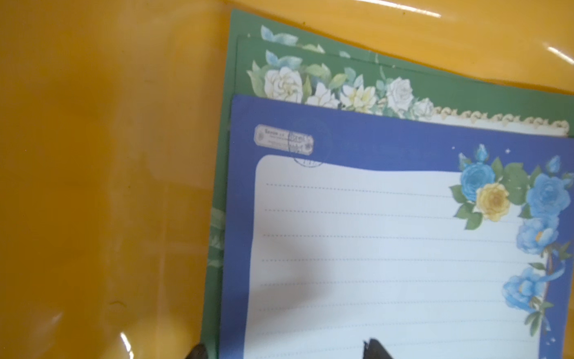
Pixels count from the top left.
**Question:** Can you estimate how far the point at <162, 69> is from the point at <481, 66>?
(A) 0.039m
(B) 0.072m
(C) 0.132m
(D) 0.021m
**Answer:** (C)

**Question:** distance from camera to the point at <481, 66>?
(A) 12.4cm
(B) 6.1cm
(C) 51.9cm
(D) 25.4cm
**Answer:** (A)

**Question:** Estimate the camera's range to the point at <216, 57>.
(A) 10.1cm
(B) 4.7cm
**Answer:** (A)

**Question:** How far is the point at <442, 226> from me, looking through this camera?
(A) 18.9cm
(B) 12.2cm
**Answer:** (B)

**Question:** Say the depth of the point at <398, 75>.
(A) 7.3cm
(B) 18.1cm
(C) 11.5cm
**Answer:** (C)

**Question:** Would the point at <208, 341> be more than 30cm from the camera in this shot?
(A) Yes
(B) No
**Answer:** (B)

